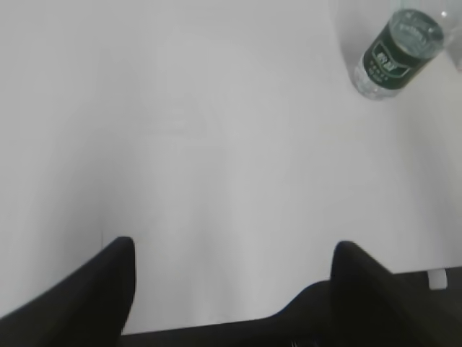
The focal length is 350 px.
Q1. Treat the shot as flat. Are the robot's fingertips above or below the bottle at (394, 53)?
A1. below

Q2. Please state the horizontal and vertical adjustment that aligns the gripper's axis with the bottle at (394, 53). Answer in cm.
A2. 15.1 centimeters to the right and 4.6 centimeters up

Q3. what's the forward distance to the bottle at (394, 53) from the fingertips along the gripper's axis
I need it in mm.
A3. 253 millimeters

